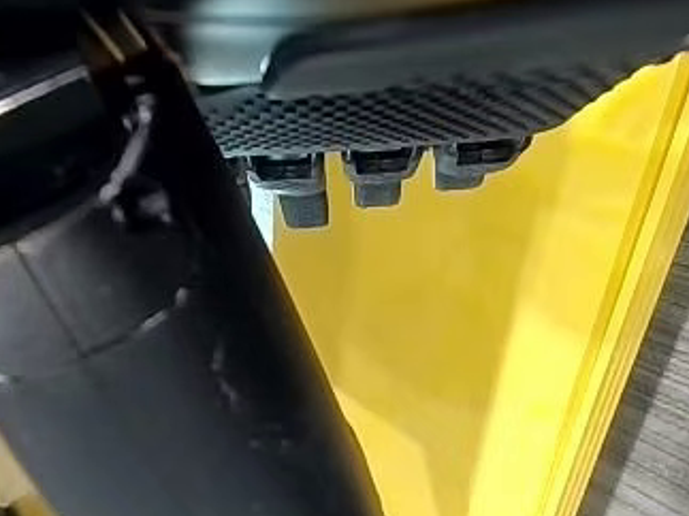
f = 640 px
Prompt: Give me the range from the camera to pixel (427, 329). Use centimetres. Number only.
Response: 56.9

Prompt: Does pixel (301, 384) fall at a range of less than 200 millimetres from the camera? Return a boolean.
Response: true

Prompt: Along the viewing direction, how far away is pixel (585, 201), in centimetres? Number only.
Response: 45.0

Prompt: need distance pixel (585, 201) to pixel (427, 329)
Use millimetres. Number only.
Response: 177

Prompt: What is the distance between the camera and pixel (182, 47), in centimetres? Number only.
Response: 5.7

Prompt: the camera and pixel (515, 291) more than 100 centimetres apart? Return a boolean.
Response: false

